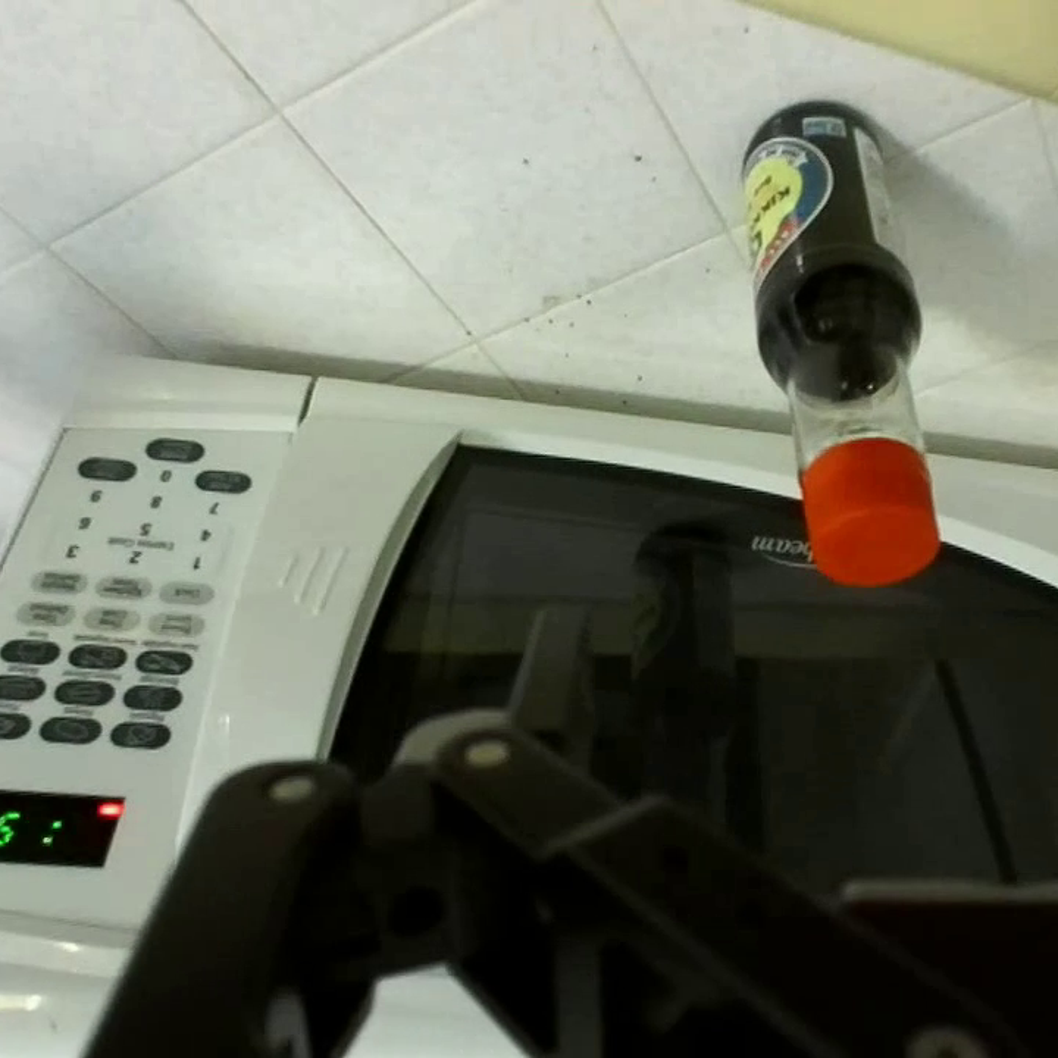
The estimated depth of the display from the camera is 29.0 cm.
The estimated depth of the label located at (785, 171) from the camera is 33.1 cm.
The estimated depth of the white microwave from the camera is 33.0 cm.
The estimated depth of the dark bottle located at (836, 303) from the camera is 29.4 cm.
The estimated distance from the dark bottle located at (836, 303) to the display located at (21, 828) is 26.2 cm.
The real-world width of the dark bottle located at (836, 303) is close to 4.4 cm.
